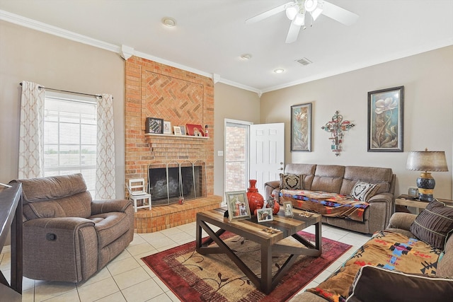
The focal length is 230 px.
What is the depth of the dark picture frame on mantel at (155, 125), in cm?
374.0
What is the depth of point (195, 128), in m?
4.328
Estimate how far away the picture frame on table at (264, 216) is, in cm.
231.2
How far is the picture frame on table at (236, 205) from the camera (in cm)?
240.4
